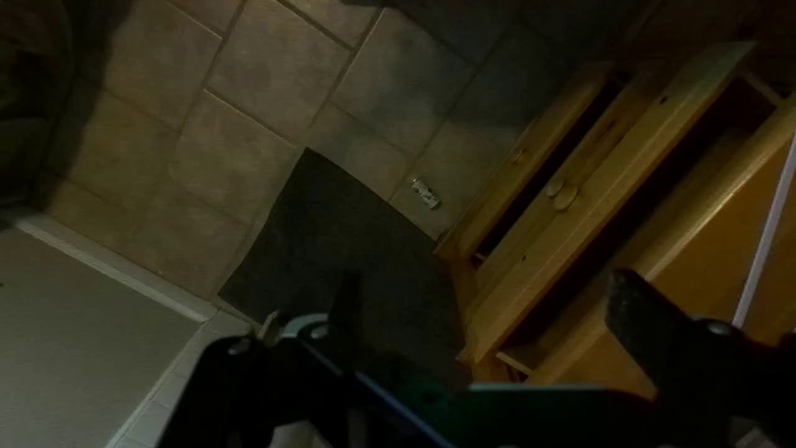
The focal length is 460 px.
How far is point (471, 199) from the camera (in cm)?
138.9
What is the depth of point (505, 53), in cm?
124.5
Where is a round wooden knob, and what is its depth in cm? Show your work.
Pixel: (564, 198)
Opposite edges: (555, 210), (574, 186)
Size in the image = √((574 − 555)² + (210 − 186)²) = 31 px
Real size ≈ 4.4 cm
Depth = focal length × real size / size in the image = 460 × 4.4 / 31 = 65.3 cm
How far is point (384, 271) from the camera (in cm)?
145.7
